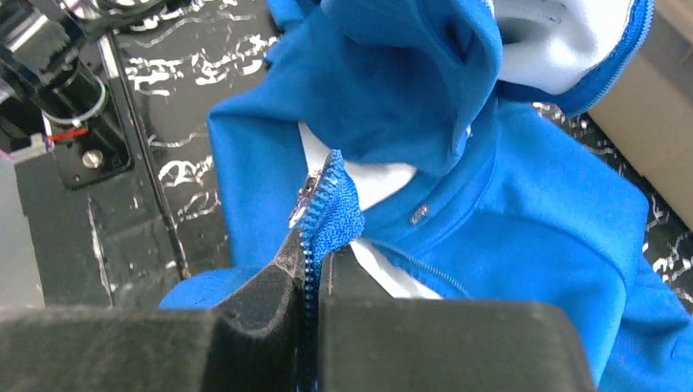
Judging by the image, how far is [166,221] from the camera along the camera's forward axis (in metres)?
0.405

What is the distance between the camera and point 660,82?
0.363 metres

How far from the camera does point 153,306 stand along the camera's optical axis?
1.228ft

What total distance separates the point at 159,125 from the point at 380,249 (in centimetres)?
27.4

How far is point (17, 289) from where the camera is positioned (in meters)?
0.374

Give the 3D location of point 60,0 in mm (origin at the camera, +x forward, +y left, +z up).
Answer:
(511, 363, 248)

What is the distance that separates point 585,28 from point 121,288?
1.320 feet

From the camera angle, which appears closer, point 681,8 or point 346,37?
point 681,8

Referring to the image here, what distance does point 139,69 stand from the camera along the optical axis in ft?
1.555

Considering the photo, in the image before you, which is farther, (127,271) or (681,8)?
(127,271)

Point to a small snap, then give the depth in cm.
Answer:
(420, 210), 38.9 cm

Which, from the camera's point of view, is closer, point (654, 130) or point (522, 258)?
point (522, 258)

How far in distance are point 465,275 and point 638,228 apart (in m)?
0.153

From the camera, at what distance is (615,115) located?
424 millimetres

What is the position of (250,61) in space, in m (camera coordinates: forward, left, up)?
(0.480, 0.112, 0.157)

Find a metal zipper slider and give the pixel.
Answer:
[303,200]

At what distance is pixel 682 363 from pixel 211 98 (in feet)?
1.580

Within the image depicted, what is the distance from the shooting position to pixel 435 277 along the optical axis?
0.347 metres

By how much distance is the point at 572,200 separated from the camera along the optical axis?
1.219 feet
